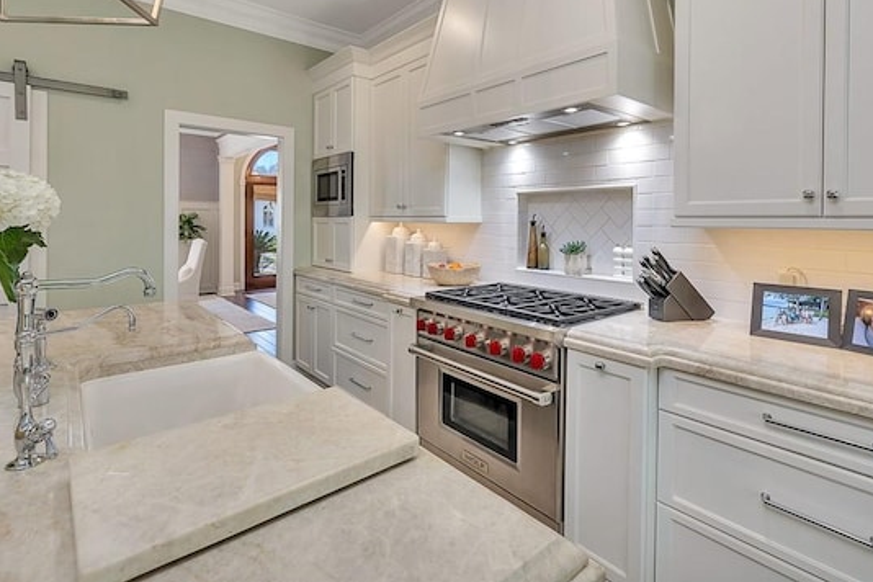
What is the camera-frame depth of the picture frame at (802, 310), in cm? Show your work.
Opposite edges: (751, 310), (841, 318)
Physical size parallel to the image plane ≈ 31.9 cm
Size in the image = √((841 - 751)² + (318 - 310)²) = 90 px
Focal length ≈ 470 px
Distance = focal length × physical size / size in the image = 470 × 31.9 / 90 = 166.6 cm
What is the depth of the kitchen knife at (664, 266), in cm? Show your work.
Opposite edges: (651, 249), (672, 277)
Physical size parallel to the image plane ≈ 15.2 cm
Size in the image = √((672 - 651)² + (277 - 249)²) = 35 px
Distance = focal length × physical size / size in the image = 470 × 15.2 / 35 = 204.1 cm
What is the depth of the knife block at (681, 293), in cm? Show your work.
Opposite edges: (648, 310), (714, 310)
Physical size parallel to the image plane ≈ 27.4 cm
Size in the image = 714 - 648 = 66 px
Distance = focal length × physical size / size in the image = 470 × 27.4 / 66 = 195.1 cm
